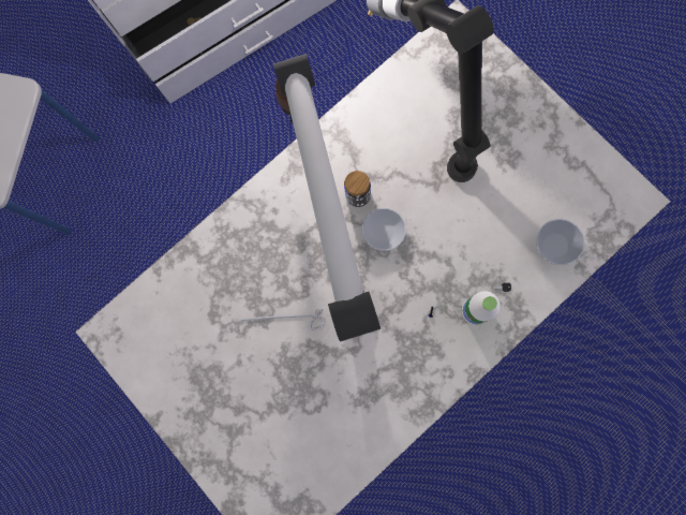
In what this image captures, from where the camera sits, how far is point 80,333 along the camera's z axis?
1.62 m

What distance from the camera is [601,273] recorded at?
2.27 meters

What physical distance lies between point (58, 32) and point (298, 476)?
6.742 feet

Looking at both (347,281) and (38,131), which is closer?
(347,281)

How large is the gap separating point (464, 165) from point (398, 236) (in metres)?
0.24

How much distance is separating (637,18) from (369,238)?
63.31 inches

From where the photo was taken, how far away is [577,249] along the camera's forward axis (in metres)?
1.56

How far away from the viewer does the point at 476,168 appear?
5.249 feet

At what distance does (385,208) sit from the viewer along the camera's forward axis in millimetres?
1597

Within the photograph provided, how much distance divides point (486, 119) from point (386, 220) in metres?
0.38

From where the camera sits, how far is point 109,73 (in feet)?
8.23

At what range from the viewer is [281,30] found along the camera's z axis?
2.46 m

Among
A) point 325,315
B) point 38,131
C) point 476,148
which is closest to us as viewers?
point 476,148

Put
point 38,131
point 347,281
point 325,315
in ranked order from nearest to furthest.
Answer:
point 347,281
point 325,315
point 38,131

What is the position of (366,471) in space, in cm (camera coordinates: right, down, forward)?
(5.6, 51.8, 152.2)

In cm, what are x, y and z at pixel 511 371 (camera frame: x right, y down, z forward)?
(59.9, 40.5, 223.1)

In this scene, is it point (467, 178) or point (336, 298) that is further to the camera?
point (467, 178)

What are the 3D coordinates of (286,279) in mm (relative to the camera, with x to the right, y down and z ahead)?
(-144, 56, 1612)

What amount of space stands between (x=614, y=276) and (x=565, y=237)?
80.8 centimetres

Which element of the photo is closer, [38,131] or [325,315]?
[325,315]

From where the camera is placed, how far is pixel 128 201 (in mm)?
2414

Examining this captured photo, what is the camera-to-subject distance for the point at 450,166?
1603 millimetres

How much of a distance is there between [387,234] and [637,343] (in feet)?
3.83
